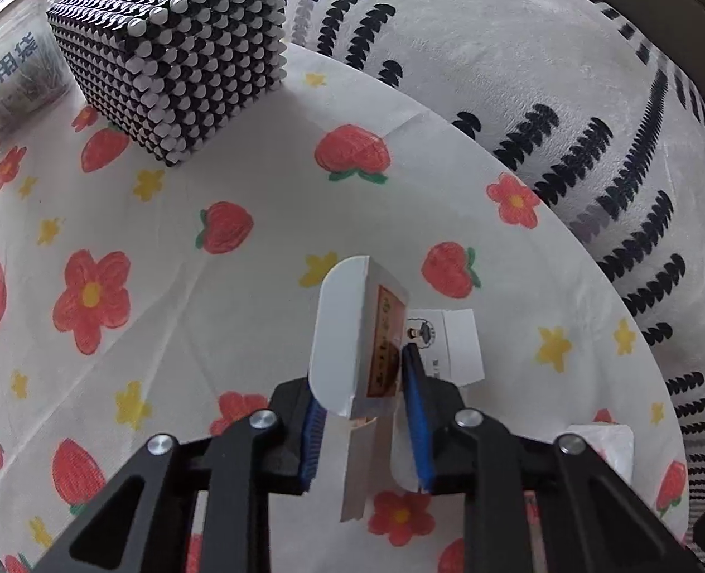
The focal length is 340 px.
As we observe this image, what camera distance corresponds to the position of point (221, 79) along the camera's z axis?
0.18 metres

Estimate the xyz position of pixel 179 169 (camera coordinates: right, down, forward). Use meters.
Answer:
(-0.116, -0.076, 0.197)

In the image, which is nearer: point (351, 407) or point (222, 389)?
point (351, 407)

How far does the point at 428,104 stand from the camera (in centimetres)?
28.6

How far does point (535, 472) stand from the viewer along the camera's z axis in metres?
0.06

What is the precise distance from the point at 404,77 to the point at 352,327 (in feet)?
0.96

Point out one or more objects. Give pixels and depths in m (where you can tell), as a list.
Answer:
- black-and-white studded tissue box [175,48]: 0.128 m
- flowered tablecloth [142,254]: 0.176 m
- clear lidded container [3,76]
- torn-open white cardboard box [351,338]: 0.093 m

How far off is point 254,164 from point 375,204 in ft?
0.27

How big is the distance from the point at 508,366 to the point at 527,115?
0.21 meters

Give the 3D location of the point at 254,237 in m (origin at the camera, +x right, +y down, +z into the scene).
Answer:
(-0.056, -0.027, 0.187)

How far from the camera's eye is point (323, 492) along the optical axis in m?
0.15

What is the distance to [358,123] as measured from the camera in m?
0.22

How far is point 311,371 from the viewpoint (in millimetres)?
92

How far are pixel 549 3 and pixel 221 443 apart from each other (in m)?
0.56

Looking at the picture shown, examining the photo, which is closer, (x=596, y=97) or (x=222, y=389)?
(x=222, y=389)

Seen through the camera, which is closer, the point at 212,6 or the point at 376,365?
the point at 376,365

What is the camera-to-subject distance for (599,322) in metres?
0.19

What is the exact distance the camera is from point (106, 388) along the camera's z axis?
0.15 m
